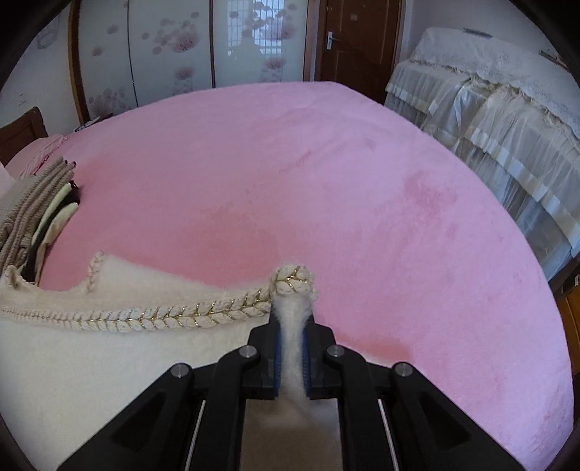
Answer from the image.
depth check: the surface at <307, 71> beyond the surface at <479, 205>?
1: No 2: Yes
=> 2
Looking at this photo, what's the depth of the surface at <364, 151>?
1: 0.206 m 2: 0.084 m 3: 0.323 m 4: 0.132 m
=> 3
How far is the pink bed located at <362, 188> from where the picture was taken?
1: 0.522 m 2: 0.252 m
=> 2
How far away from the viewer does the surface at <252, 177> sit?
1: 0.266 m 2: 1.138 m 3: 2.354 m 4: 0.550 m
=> 1
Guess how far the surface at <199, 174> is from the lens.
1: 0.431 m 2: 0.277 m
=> 2
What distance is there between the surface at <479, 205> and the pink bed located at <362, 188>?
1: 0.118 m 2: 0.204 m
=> 2
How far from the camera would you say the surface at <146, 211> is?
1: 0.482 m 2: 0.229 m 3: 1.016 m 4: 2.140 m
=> 2
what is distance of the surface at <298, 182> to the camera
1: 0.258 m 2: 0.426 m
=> 1
